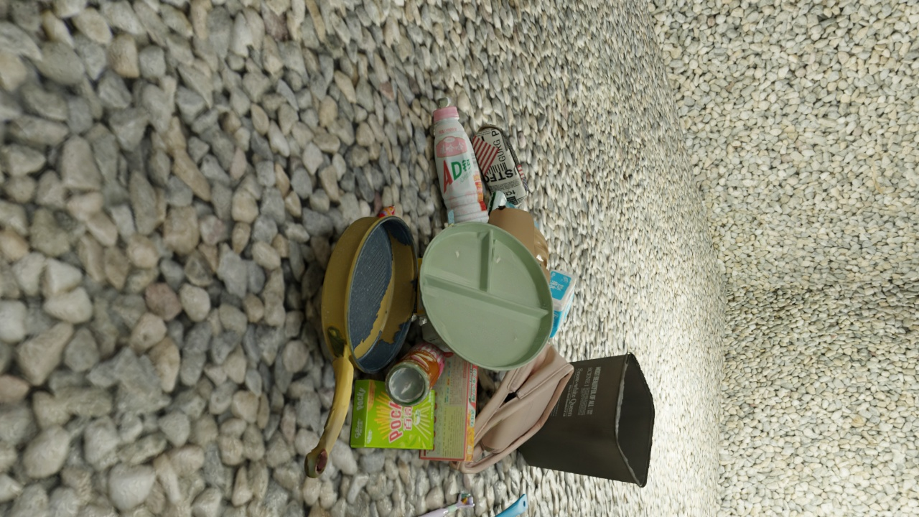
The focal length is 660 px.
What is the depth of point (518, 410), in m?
0.998
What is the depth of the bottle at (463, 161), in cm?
107.5
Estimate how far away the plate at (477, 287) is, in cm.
96.2
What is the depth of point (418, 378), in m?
0.848
